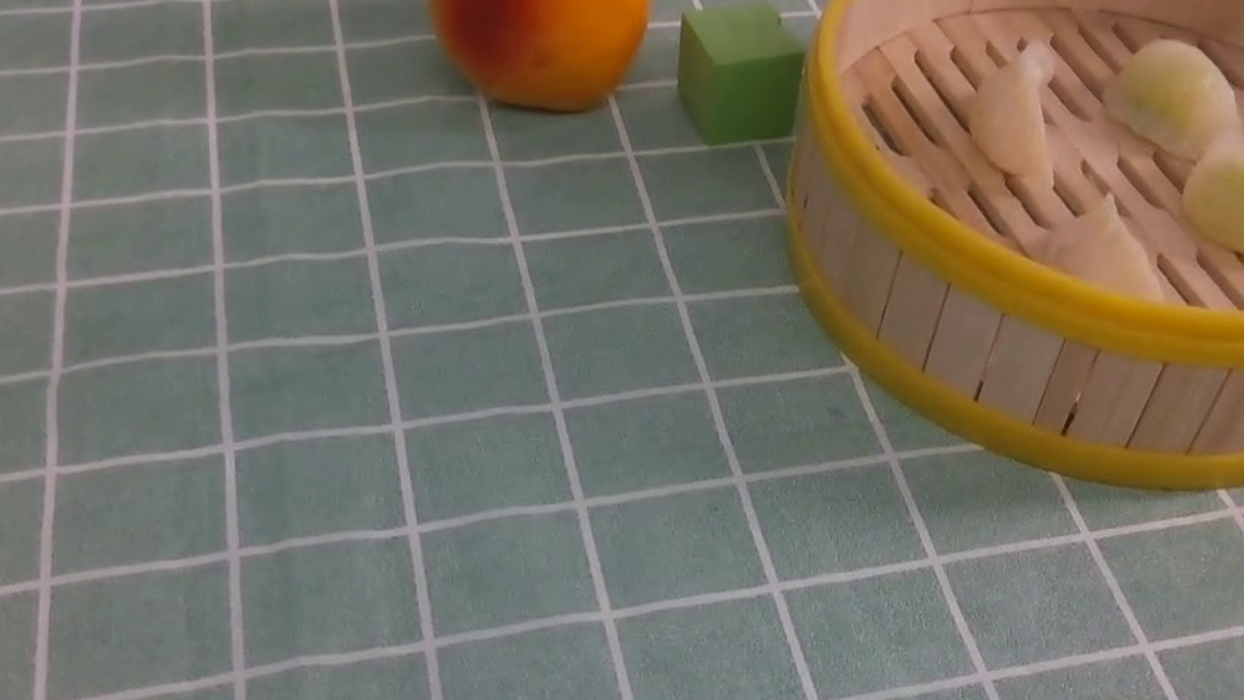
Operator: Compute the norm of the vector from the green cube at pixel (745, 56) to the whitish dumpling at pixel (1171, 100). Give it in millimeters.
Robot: Approx. 147 mm
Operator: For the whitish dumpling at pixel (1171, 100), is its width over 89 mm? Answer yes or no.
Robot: No
